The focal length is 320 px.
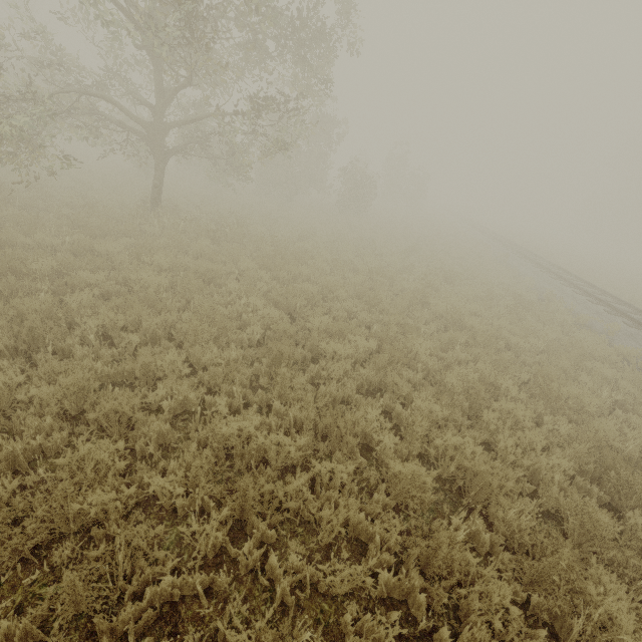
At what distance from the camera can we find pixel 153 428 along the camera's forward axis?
13.1ft

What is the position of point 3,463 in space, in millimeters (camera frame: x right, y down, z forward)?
(-3176, 1430, 3211)

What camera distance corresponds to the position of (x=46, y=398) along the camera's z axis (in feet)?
13.3

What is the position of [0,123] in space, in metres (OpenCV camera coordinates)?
(-8.36, -5.14, 8.38)

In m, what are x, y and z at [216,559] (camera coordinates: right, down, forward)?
(-1.04, 2.37, 3.19)

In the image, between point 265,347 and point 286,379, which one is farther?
point 265,347

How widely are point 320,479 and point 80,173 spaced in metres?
19.1

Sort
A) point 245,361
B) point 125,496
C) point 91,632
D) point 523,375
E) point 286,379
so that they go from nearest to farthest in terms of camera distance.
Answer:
point 91,632 → point 125,496 → point 286,379 → point 245,361 → point 523,375

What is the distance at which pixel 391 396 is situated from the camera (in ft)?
19.1

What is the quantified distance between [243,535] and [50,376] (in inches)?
137

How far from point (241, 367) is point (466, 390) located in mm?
4149

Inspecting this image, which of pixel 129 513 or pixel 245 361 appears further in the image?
pixel 245 361

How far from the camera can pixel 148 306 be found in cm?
688

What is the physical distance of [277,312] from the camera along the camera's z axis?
7.24 meters

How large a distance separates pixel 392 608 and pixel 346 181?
23.6m

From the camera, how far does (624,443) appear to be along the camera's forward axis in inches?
229

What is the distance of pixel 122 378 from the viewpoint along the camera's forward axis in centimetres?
505

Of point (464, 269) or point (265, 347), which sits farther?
point (464, 269)

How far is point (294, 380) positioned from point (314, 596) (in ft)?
8.63

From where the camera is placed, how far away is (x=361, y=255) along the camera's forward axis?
1419 centimetres

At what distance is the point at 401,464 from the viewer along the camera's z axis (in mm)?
4051

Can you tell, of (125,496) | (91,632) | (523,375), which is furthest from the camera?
(523,375)
